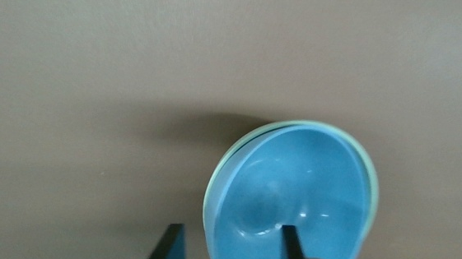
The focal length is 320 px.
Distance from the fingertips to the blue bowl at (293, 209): 0.117 m.
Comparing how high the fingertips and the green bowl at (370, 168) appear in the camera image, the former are lower.
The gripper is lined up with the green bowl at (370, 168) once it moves 0.104 m right and 0.018 m up.
